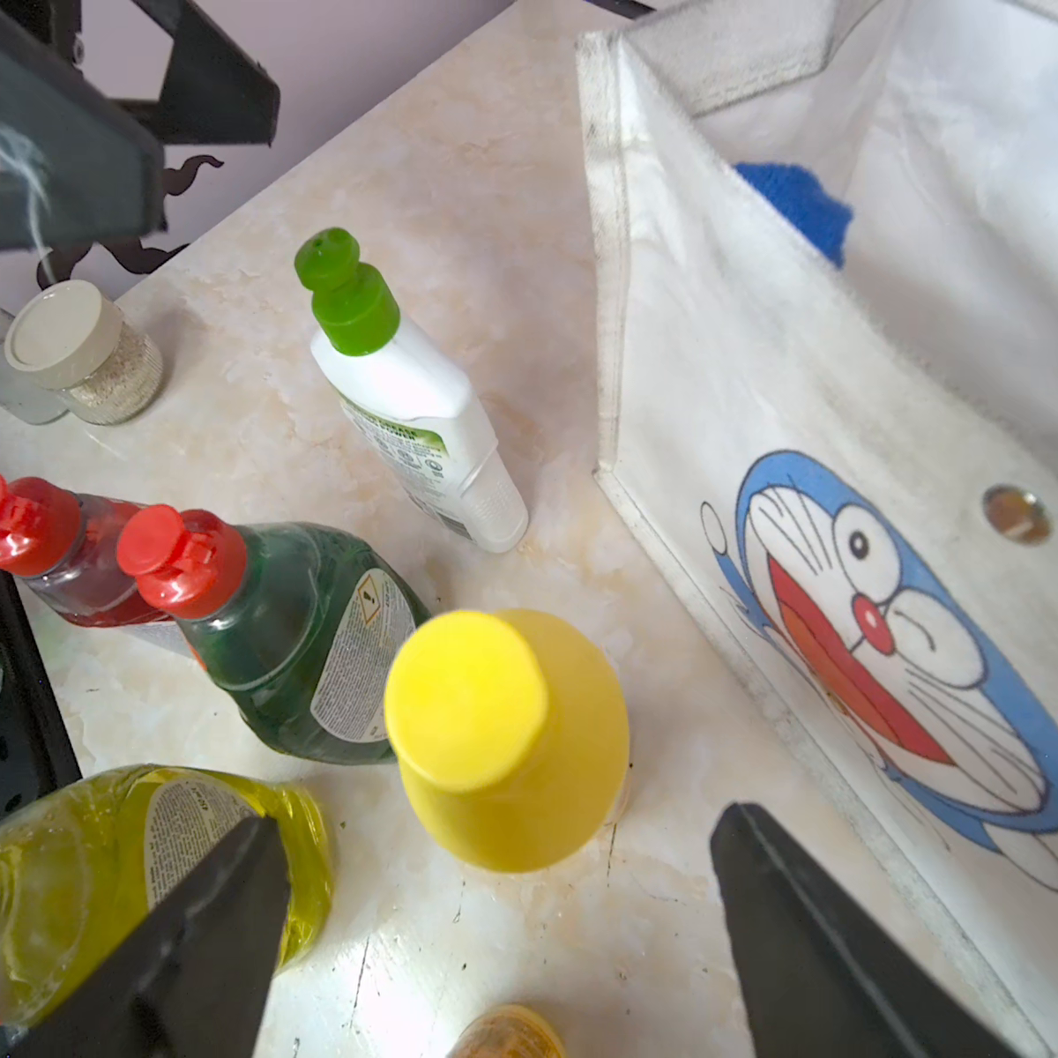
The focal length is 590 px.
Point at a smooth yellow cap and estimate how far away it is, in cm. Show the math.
Pixel: (466, 681)
Endpoints: (405, 642), (524, 761)
Apparent size = √((524 − 405)² + (761 − 642)²) = 168 px
Real size ≈ 2.7 cm
Distance = focal length × real size ÷ apparent size = 590 × 2.7 ÷ 168 = 9.5 cm
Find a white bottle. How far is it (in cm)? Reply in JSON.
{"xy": [408, 394], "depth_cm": 24.6}
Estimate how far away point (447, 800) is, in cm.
9.9
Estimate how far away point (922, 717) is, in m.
0.18
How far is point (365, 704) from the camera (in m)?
0.26
